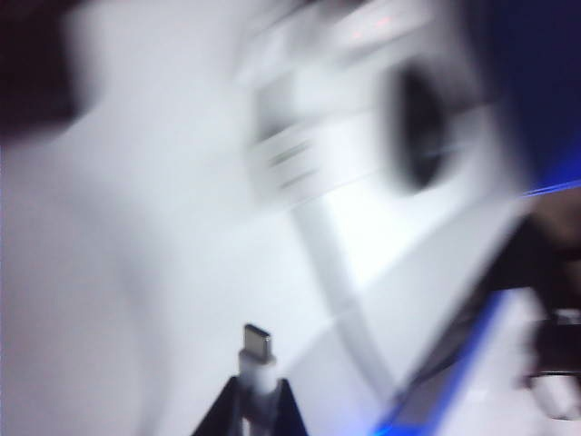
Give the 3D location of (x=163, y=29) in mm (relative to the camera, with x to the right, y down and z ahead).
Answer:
(-73, -104, 226)

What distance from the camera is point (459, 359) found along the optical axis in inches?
17.42

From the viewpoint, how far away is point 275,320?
0.838 ft

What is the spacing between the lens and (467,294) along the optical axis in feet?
1.522

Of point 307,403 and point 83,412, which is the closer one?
point 83,412

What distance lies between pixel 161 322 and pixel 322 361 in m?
0.144

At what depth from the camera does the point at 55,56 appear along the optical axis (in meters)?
0.161

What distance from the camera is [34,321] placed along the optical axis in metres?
0.182

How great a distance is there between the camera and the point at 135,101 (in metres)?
0.216

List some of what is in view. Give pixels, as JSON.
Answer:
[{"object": "charging cable", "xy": [256, 357]}]

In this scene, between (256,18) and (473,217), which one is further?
(473,217)

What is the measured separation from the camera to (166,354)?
0.704 feet

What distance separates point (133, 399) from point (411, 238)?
0.768ft

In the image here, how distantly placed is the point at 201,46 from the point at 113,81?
57 millimetres

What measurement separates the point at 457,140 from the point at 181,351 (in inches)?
12.14

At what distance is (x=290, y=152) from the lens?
24.5 cm

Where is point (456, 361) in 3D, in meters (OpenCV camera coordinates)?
(0.167, 0.150, 0.438)
